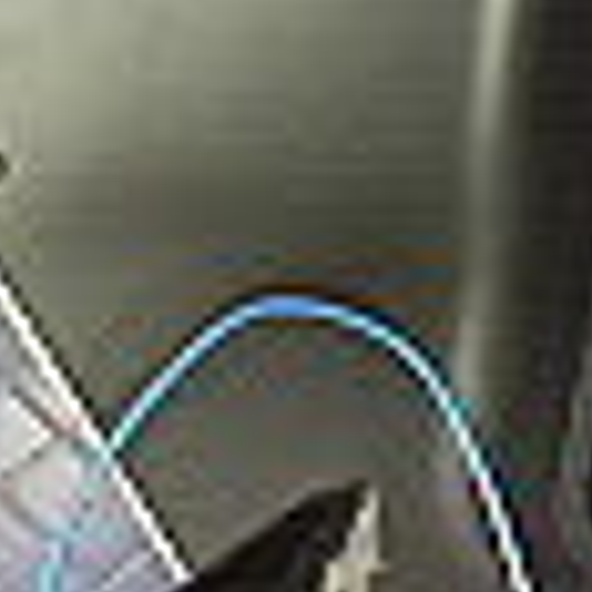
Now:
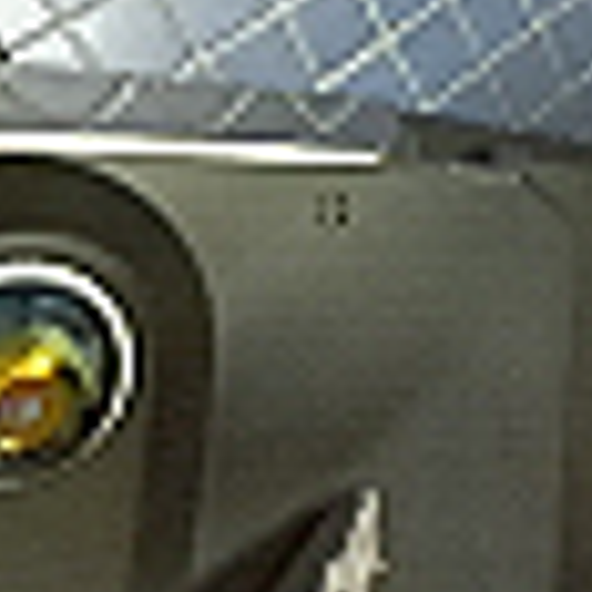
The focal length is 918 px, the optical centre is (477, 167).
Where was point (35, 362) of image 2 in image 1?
out of view
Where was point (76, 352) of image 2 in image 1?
out of view
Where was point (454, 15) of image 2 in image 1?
out of view
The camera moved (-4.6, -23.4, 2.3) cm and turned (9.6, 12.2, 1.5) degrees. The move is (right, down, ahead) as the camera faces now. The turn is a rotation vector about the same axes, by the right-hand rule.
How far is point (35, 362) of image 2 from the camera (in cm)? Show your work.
Match in image 1: out of view, so can't triangulate
Depth by eye ≈ 19.7 cm
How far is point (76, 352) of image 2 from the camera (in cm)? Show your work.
Match in image 1: out of view, so can't triangulate
Depth by eye ≈ 20.8 cm
